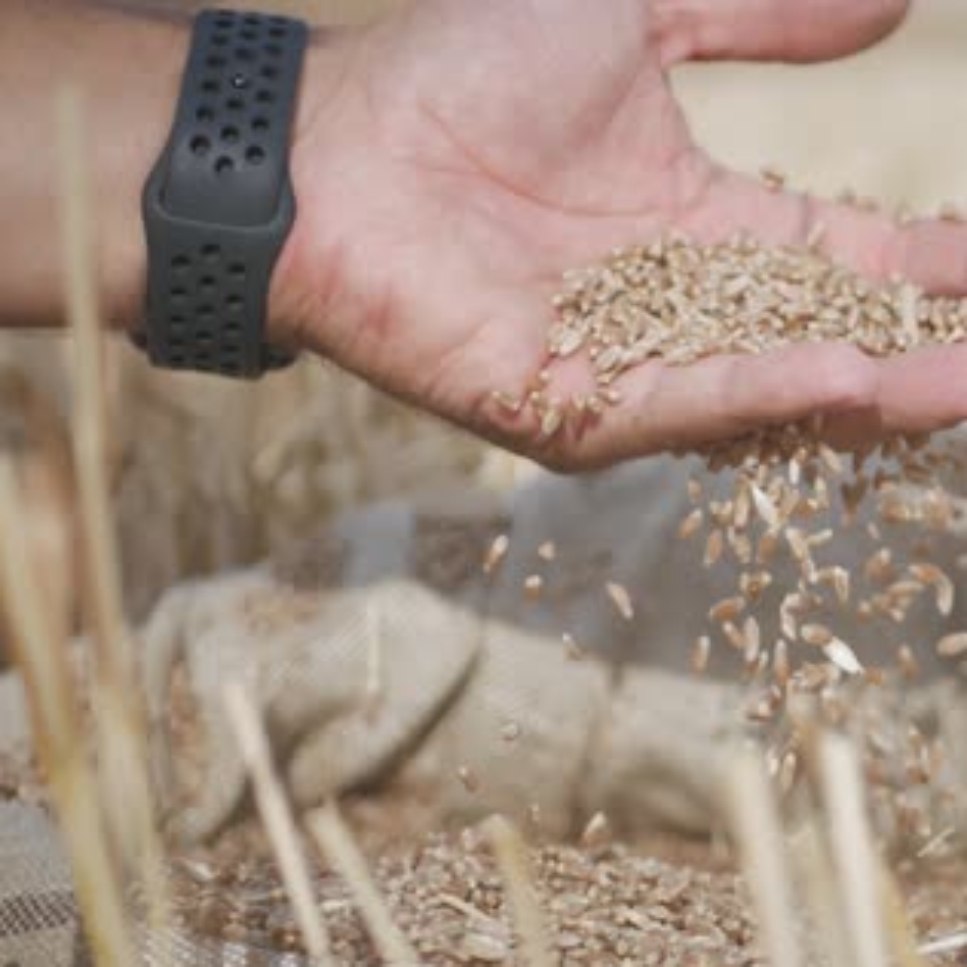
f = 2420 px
How far does the dry straw at (99, 543) lie from the point of view of this shot, in mm? Tell me briefly.
The camera is 484 mm from the dry straw at (99, 543).

